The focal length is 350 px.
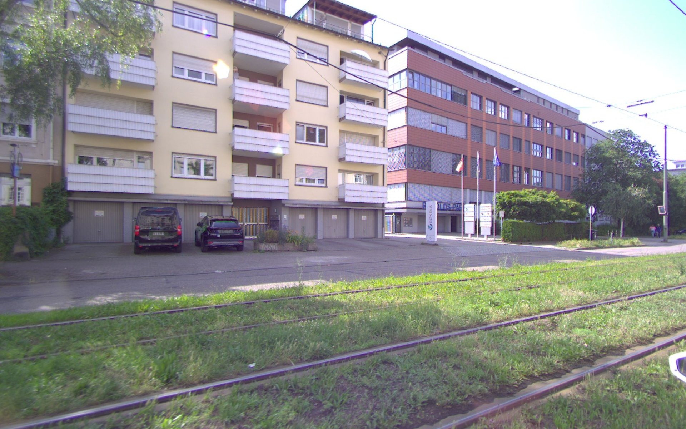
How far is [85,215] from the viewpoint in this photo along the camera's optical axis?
18.6 metres

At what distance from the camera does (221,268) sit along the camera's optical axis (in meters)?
12.3

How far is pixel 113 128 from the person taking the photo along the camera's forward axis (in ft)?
59.2

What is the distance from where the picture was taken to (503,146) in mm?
52835

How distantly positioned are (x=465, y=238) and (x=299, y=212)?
13217mm

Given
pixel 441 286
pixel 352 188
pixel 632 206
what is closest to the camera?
pixel 441 286

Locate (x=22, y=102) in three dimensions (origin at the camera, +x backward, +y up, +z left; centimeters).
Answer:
(-1244, 389, 1144)

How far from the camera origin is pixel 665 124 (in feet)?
109

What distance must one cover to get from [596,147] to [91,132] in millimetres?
54862

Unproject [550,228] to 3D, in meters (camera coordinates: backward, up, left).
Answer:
(-29.26, -0.95, -17.06)

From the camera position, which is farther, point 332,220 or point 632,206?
point 632,206

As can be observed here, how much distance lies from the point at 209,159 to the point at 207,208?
18.2ft

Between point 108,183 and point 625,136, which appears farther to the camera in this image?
point 625,136

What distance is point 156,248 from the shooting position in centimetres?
1612

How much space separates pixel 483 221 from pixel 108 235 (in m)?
25.9

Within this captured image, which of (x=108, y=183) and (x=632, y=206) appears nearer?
(x=108, y=183)

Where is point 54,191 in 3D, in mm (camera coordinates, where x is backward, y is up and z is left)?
(-17491, 1214, 14483)

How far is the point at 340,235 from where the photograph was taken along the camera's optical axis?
85.2 ft

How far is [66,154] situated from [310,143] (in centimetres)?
1371

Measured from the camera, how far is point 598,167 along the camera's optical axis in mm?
45474

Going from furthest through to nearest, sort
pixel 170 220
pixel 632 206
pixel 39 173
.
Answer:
pixel 632 206 > pixel 39 173 > pixel 170 220

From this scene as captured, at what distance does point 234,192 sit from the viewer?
21146 millimetres

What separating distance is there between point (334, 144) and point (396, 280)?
18.5 m
